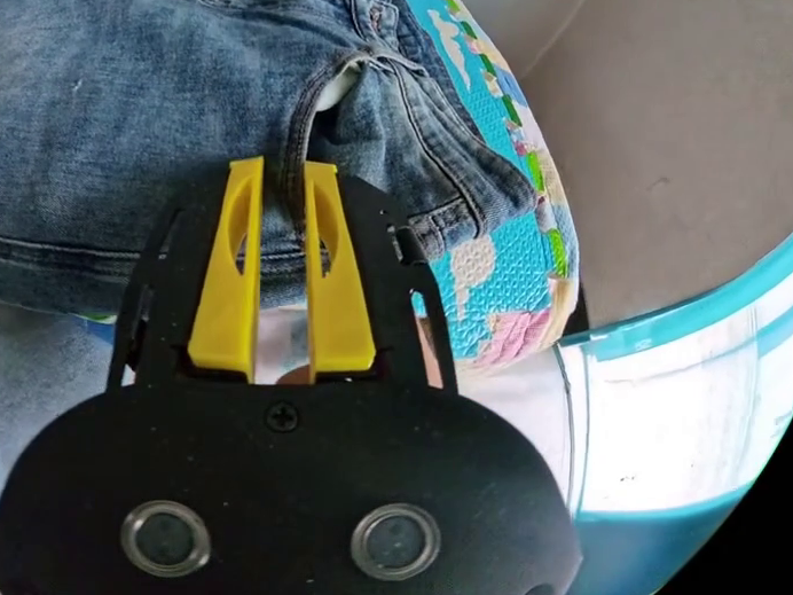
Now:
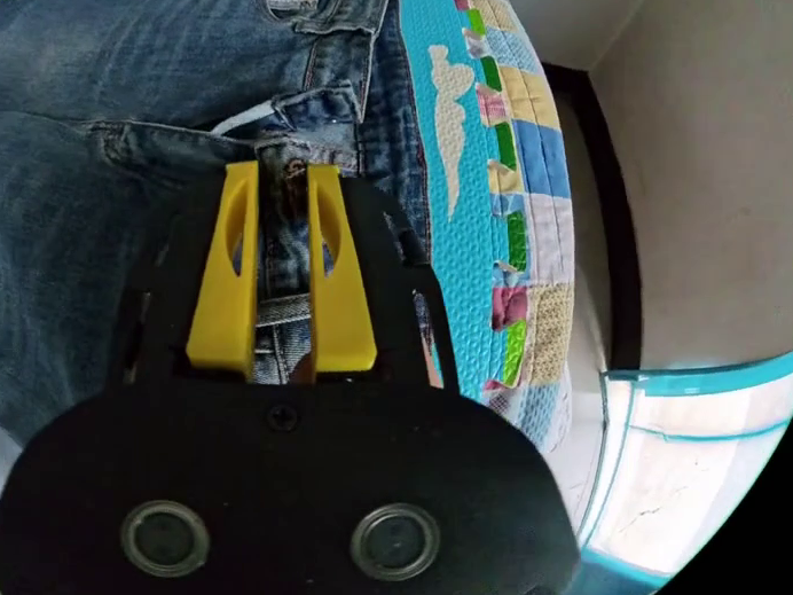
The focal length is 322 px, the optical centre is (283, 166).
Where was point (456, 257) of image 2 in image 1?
[482, 111]
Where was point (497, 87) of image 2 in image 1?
[474, 39]
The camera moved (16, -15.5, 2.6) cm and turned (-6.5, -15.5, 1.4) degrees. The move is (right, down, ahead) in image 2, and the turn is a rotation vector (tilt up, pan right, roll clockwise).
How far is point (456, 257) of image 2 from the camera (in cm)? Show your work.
Match in image 1: (482, 111)
Lens distortion: too large to triangulate
Estimated depth ≈ 19.8 cm
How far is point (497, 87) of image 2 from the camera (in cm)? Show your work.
Match in image 1: (474, 39)
Lens distortion: too large to triangulate
Estimated depth ≈ 26.0 cm
